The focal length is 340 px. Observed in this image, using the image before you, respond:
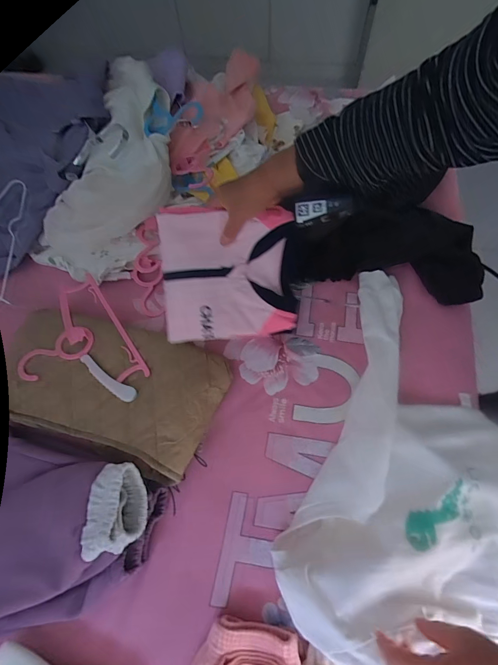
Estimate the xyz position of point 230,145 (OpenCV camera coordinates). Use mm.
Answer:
(-33, -338, 617)

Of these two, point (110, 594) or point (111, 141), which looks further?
point (111, 141)

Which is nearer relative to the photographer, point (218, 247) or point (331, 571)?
point (331, 571)

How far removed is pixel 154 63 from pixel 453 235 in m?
0.651

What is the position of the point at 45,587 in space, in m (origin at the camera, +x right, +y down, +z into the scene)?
(-0.228, 0.287, 0.382)

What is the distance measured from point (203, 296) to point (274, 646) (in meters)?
0.407

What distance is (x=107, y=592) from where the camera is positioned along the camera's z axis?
1.272ft

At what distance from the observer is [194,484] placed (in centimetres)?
46.0

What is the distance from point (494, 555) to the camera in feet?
1.366

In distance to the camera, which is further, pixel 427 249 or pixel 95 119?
pixel 95 119

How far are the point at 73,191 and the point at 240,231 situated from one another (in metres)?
0.307

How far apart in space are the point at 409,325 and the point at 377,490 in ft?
0.847

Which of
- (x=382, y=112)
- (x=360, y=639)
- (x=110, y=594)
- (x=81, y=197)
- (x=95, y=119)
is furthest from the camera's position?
(x=95, y=119)

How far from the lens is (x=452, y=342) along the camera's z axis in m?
0.530

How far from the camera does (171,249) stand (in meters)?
0.452

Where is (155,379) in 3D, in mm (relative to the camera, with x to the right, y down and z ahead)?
(-131, 66, 478)

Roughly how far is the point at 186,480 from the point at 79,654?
8.41 inches

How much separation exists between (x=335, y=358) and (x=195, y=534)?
0.312m

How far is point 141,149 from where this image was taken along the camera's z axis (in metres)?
0.575

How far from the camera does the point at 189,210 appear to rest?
44.9 centimetres

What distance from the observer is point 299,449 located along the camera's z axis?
474 mm

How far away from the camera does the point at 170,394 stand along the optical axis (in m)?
0.461

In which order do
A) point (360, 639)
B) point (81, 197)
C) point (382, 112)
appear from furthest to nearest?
point (81, 197), point (360, 639), point (382, 112)
